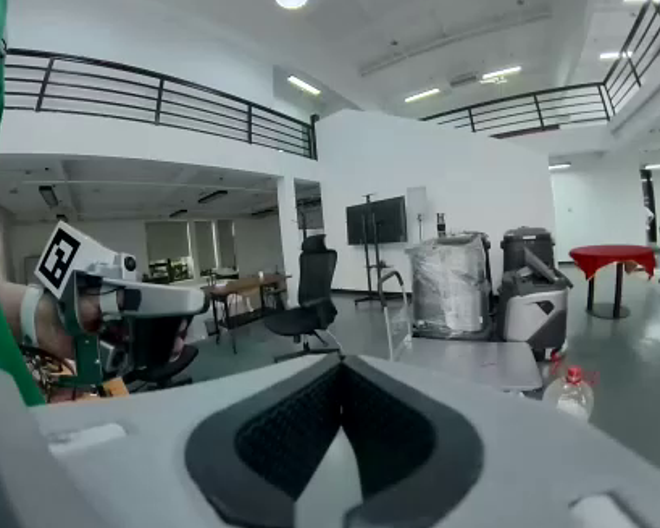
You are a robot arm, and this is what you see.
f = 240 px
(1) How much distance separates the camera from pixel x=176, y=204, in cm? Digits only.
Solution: 528.6
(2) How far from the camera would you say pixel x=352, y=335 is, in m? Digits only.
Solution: 2.954
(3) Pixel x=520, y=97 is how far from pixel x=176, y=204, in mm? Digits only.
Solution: 7989
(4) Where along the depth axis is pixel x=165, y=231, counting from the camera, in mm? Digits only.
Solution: 6015
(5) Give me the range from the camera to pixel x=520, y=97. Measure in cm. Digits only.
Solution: 348.0
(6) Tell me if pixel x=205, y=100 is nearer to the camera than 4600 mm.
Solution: yes
